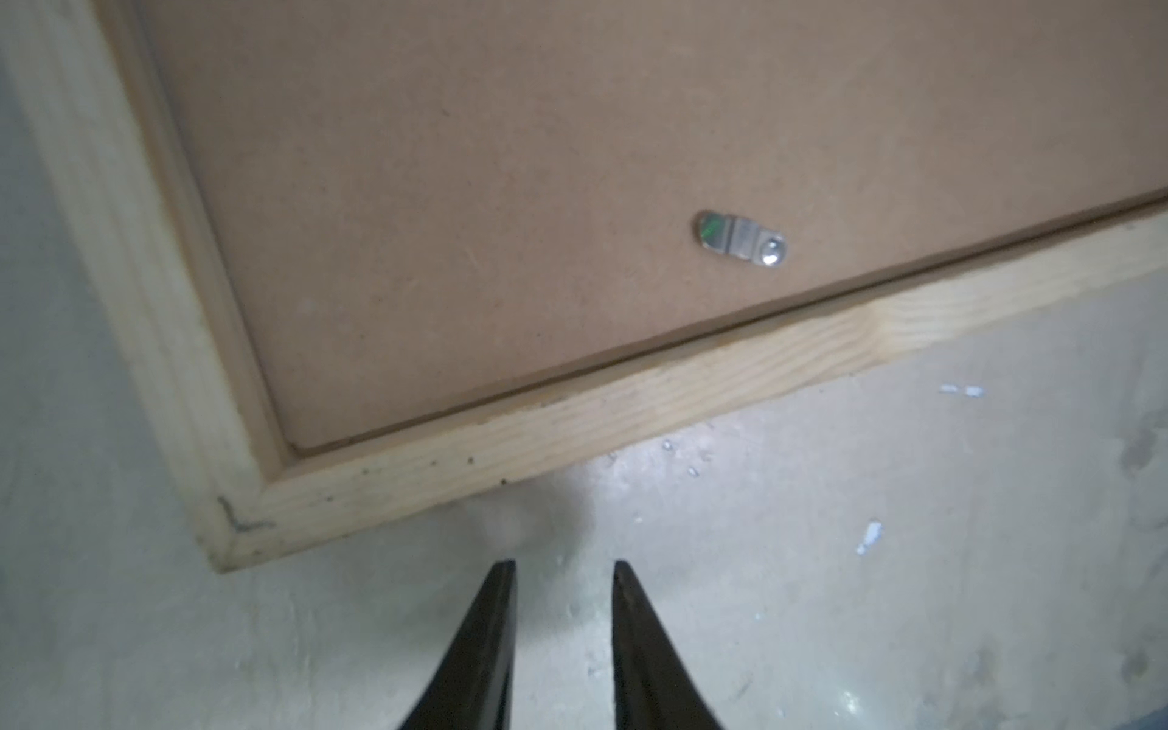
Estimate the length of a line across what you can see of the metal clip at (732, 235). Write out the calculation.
Actual span ≈ 2.5 cm
Opposite edges: (693, 224), (786, 251)
Span in pixels = √((786 − 693)² + (251 − 224)²) = 97 px
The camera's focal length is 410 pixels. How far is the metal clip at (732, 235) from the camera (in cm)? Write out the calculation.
Distance = focal length × actual span / span in pixels = 410 × 2.5 / 97 = 10.6 cm
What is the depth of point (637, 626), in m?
0.072
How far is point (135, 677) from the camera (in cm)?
9.4
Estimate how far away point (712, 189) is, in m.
0.102
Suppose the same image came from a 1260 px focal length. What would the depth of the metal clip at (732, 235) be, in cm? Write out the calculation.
Distance = focal length × actual span / span in pixels = 1260 × 2.5 / 97 = 32.5 cm
